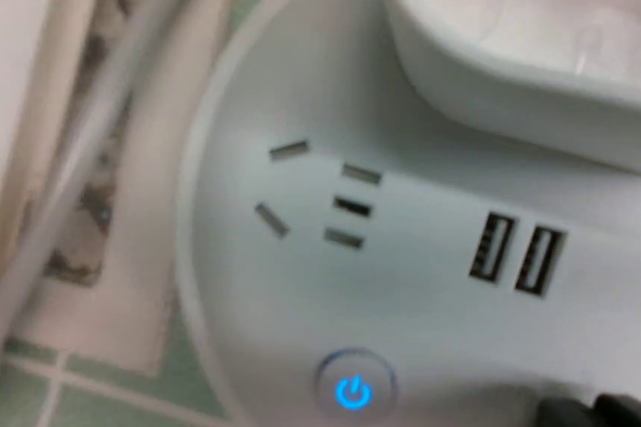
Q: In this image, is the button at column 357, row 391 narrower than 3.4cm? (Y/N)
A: Y.
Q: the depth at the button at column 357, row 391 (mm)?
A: 133
